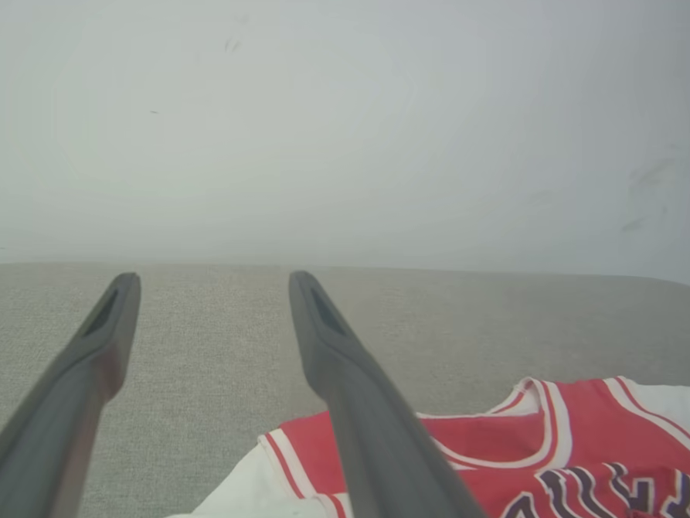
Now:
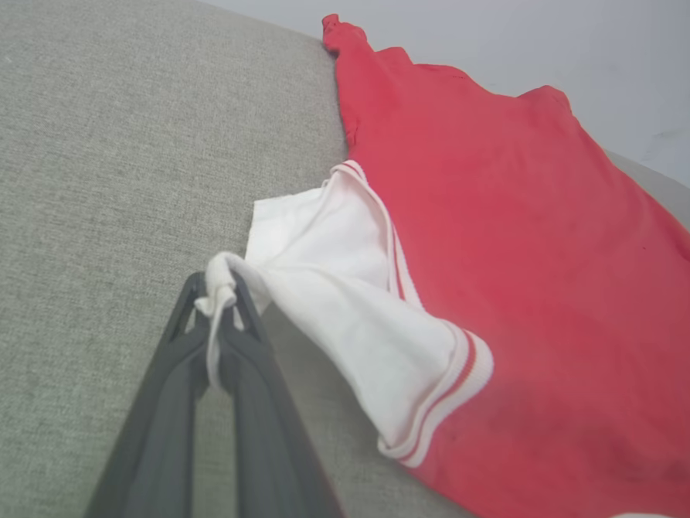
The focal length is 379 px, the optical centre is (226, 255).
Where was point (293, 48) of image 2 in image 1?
[228, 313]
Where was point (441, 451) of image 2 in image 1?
out of view
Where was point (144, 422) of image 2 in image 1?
on the gripper
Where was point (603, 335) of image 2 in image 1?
out of view
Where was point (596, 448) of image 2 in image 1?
out of view
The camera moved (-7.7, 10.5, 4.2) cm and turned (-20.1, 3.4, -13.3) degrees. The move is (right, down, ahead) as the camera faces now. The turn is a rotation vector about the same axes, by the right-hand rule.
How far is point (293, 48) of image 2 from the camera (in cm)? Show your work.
In image 1: (228, 313)
Lens distortion: small
Without the rotation = (228, 313) rotated by (20.1, -3.4, 13.3) degrees = (207, 176)
Shift in y = 176 - 48 = 128 px
Pixels from centre = 176 - 255 = -79 px
Depth = (focal length * move down - pixels from centre * move ahead) / shift = (379 * 10.5 - (-79) * 4.2) / 128 = (3979.5 - (-331.8)) / 128 = 4311.3 / 128 = 33.7 cm
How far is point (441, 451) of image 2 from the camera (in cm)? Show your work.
In image 1: out of view, so can't triangulate
Estimated depth: about 14.0 cm
